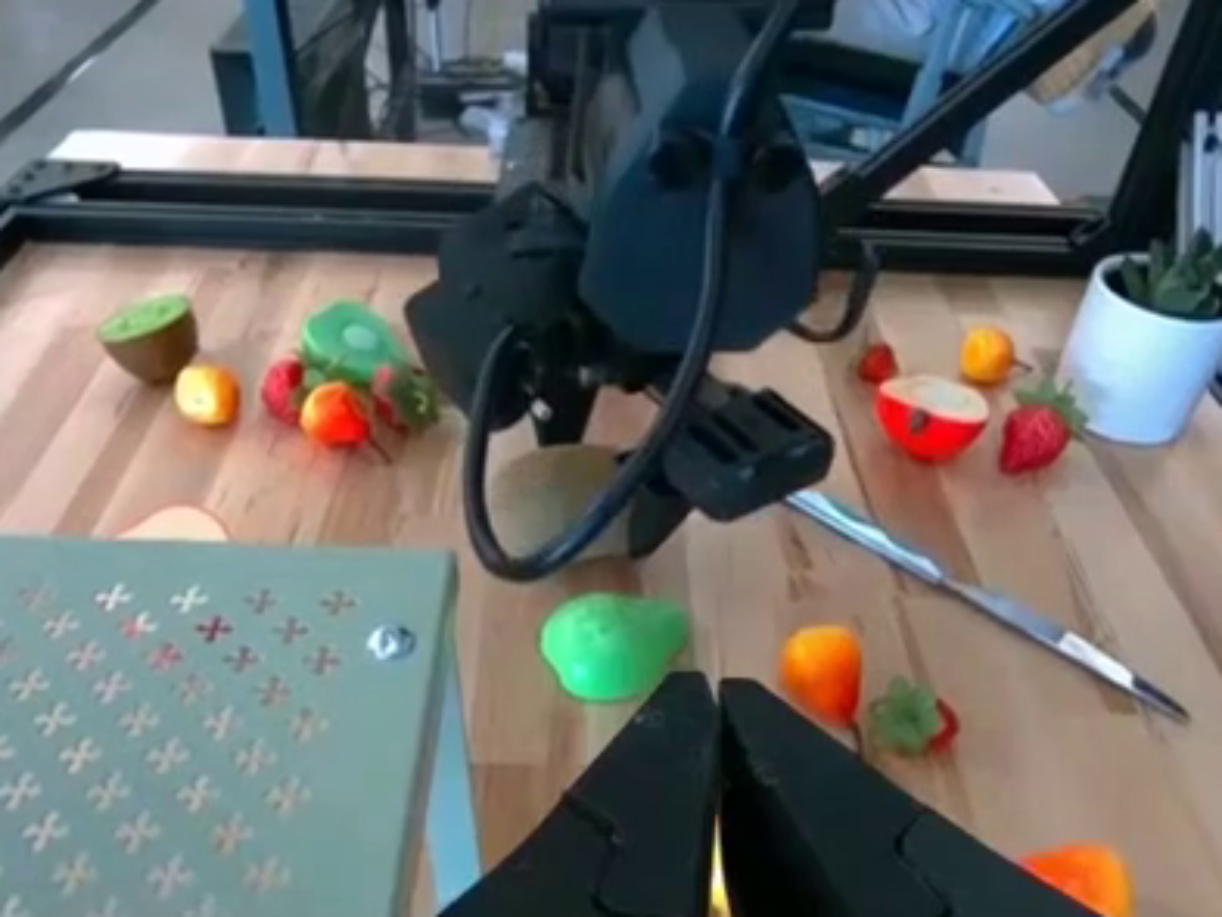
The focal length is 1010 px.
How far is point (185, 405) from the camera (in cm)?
49.8
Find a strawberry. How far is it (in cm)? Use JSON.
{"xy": [1036, 430], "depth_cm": 50.2}
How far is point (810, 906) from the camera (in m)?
0.071
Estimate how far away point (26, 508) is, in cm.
45.7
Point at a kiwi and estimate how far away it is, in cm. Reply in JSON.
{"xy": [147, 337], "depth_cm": 51.1}
